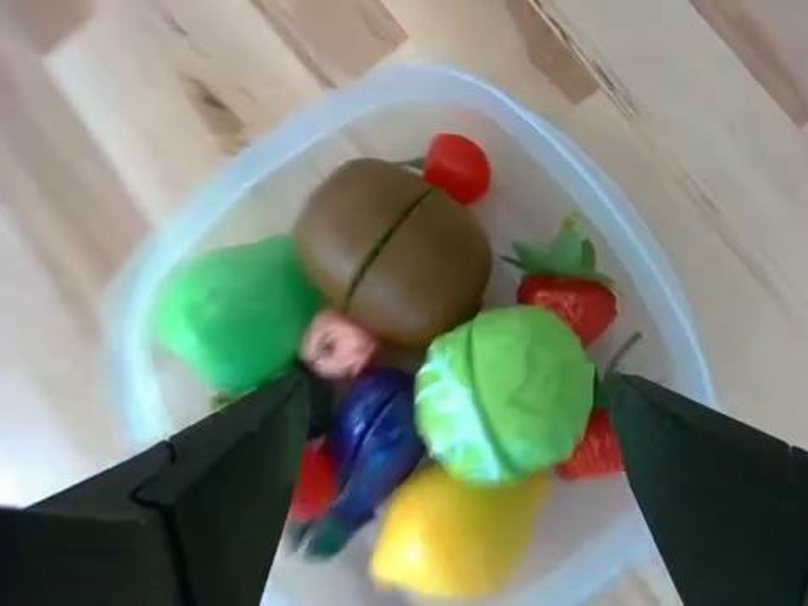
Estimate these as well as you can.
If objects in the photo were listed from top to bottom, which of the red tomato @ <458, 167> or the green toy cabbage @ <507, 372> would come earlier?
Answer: the red tomato
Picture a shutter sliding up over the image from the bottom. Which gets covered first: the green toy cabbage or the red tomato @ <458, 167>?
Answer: the green toy cabbage
